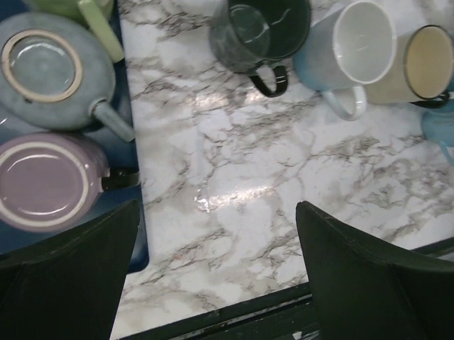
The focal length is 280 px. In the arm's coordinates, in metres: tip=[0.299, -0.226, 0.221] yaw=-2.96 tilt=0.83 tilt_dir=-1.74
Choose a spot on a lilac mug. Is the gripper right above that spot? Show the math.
Lilac mug: at (55, 173)
Going straight down, the gripper lands at: (165, 171)
Error right in the image ≈ -0.100 m
Error up in the image ≈ 0.010 m
Image right, in the arm's axes = (cos(yaw), sin(yaw)) = (cos(-2.96), sin(-2.96)) = (-0.984, -0.181)
Image up, in the arm's axes = (-sin(yaw), cos(yaw)) = (0.181, -0.984)
Move = error right × image right + error up × image up = -0.100 × (-0.984, -0.181) + 0.010 × (0.181, -0.984) = (0.100, 0.008) m
New position = tip + move = (0.299, -0.226) + (0.100, 0.008) = (0.399, -0.218) m
Length of the move = √(0.100² + 0.008²) = 0.100 m
Lined up (within 0.02 m)? 0.100 ≥ 0.02, so no
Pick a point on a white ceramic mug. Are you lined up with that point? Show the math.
White ceramic mug: at (347, 52)
Going straight down, the gripper lands at: (165, 171)
Error right in the image ≈ 0.243 m
Error up in the image ≈ 0.157 m
Image right, in the arm's axes = (cos(yaw), sin(yaw)) = (cos(-2.96), sin(-2.96)) = (-0.984, -0.181)
Image up, in the arm's axes = (-sin(yaw), cos(yaw)) = (0.181, -0.984)
Move = error right × image right + error up × image up = 0.243 × (-0.984, -0.181) + 0.157 × (0.181, -0.984) = (-0.211, -0.198) m
New position = tip + move = (0.299, -0.226) + (-0.211, -0.198) = (0.088, -0.424) m
Length of the move = √((-0.211)² + (-0.198)²) = 0.289 m
Lined up (within 0.02 m)? 0.289 ≥ 0.02, so no
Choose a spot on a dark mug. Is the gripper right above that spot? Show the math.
Dark mug: at (254, 33)
Going straight down, the gripper lands at: (165, 171)
Error right in the image ≈ 0.109 m
Error up in the image ≈ 0.169 m
Image right, in the arm's axes = (cos(yaw), sin(yaw)) = (cos(-2.96), sin(-2.96)) = (-0.984, -0.181)
Image up, in the arm's axes = (-sin(yaw), cos(yaw)) = (0.181, -0.984)
Move = error right × image right + error up × image up = 0.109 × (-0.984, -0.181) + 0.169 × (0.181, -0.984) = (-0.077, -0.186) m
New position = tip + move = (0.299, -0.226) + (-0.077, -0.186) = (0.222, -0.412) m
Length of the move = √((-0.077)² + (-0.186)²) = 0.201 m
Lined up (within 0.02 m)? 0.201 ≥ 0.02, so no
